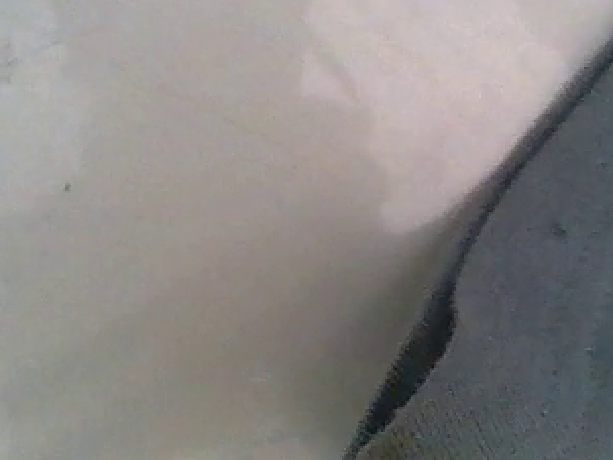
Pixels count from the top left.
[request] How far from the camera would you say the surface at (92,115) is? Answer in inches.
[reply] approximately 3.9 in
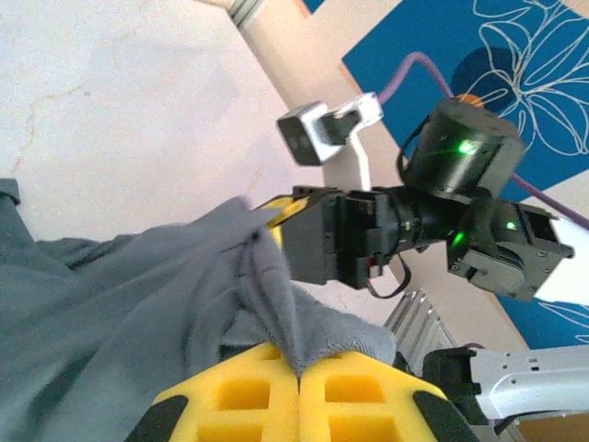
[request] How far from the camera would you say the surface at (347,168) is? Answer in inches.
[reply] approximately 10.5 in
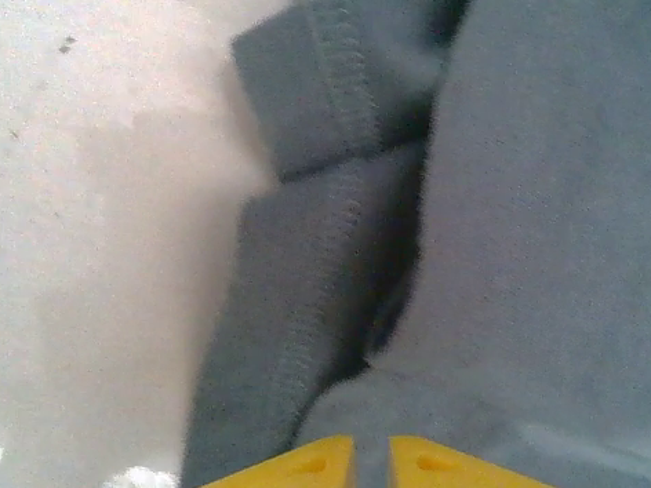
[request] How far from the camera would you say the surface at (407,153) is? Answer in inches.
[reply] approximately 4.2 in
